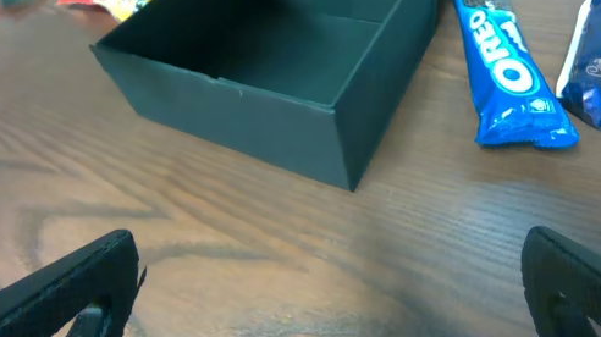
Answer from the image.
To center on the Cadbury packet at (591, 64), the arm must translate right.
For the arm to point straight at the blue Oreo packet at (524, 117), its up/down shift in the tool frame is 3.0 cm down.
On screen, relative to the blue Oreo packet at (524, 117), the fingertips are lower.
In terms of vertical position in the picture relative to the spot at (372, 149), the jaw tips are further down.
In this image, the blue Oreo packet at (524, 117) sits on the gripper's right.
